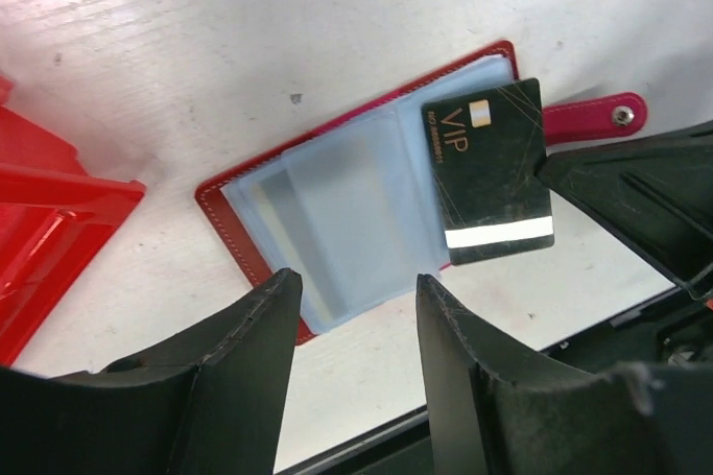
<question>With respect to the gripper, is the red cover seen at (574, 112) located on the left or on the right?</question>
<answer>right</answer>
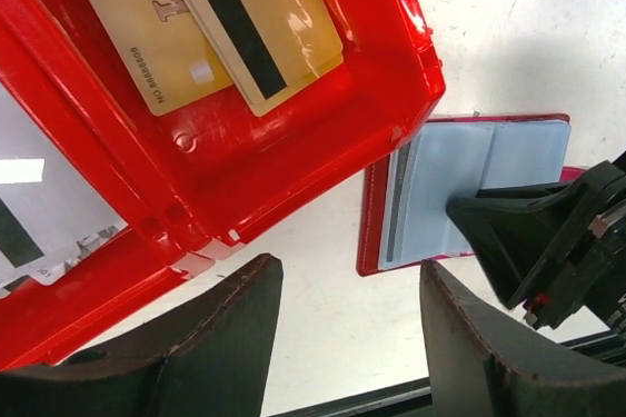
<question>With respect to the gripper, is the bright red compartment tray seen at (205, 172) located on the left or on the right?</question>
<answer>left</answer>
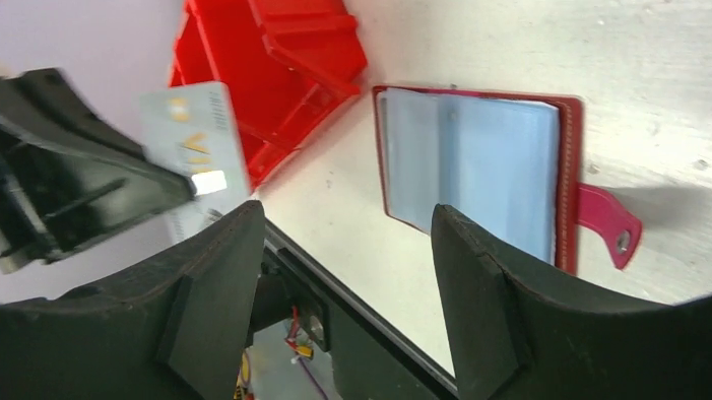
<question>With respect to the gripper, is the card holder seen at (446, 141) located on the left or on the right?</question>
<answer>right</answer>
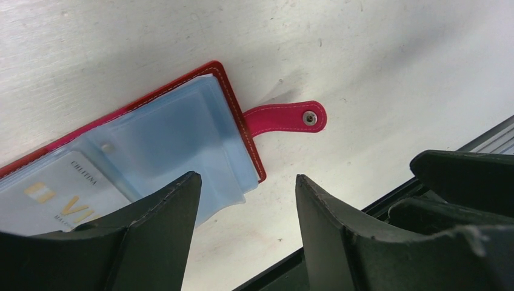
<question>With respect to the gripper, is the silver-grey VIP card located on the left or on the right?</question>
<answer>left</answer>
